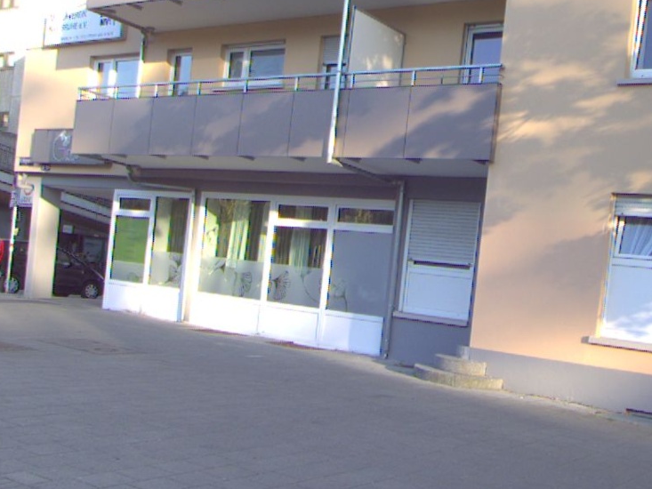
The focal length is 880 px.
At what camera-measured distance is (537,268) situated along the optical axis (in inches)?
450

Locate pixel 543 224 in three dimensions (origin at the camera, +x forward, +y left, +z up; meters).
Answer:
(11.42, -2.88, 0.26)

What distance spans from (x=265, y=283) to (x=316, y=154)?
147 inches

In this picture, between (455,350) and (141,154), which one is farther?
(141,154)

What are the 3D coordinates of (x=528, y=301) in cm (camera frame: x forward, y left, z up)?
(1148, -271, -73)

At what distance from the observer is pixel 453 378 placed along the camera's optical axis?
1142 centimetres

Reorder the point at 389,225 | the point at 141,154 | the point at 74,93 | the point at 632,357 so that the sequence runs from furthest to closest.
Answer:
1. the point at 74,93
2. the point at 389,225
3. the point at 141,154
4. the point at 632,357

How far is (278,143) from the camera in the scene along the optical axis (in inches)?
569

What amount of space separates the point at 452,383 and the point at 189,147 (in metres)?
6.84

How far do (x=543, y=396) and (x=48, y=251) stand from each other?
14.6 meters

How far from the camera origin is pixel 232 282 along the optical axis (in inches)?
687

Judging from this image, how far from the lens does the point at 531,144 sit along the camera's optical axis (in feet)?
38.3

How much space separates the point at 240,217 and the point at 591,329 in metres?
8.98

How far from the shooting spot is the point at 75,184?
69.0 ft

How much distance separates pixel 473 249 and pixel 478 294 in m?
0.73

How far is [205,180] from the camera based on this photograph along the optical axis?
17.9 metres

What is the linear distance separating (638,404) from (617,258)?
1.82 metres

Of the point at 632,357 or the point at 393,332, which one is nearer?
the point at 632,357

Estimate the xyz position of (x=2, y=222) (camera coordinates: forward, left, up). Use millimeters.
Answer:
(50534, 17489, 1022)

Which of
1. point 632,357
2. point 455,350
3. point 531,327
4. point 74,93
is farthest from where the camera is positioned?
point 74,93

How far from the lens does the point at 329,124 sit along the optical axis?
545 inches

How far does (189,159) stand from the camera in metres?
16.5

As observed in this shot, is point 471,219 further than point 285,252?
No
